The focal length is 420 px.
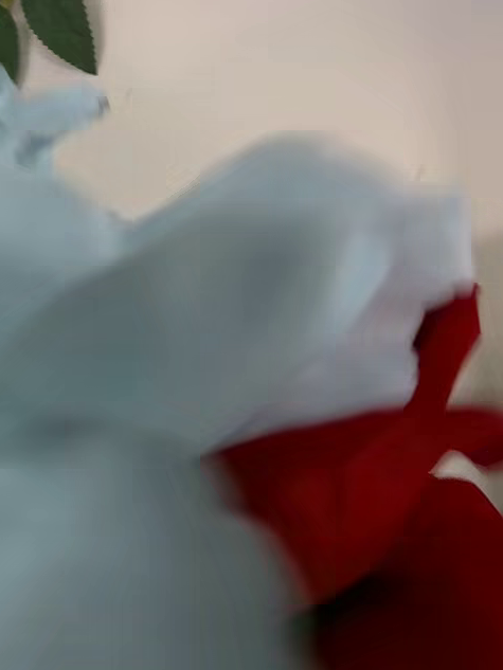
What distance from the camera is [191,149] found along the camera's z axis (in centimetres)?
19.2

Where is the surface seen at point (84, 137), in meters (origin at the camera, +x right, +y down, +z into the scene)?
(-0.081, -0.096, 0.200)

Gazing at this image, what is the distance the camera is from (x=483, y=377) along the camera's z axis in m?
0.174

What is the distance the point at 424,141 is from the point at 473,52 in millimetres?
40

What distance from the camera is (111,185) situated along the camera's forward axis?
19.8cm

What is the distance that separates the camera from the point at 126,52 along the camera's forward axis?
19.6cm

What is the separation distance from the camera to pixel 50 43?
7.81 inches

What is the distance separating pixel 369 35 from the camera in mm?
178

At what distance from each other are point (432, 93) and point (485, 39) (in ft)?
0.093

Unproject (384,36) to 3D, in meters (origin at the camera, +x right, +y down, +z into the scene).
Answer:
(0.057, -0.128, 0.177)

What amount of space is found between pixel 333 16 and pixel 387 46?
27 mm

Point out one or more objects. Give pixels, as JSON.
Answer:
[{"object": "red bloom", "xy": [399, 504]}]

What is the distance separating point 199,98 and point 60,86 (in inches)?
2.83

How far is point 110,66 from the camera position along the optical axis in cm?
19.7

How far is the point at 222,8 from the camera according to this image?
188 mm
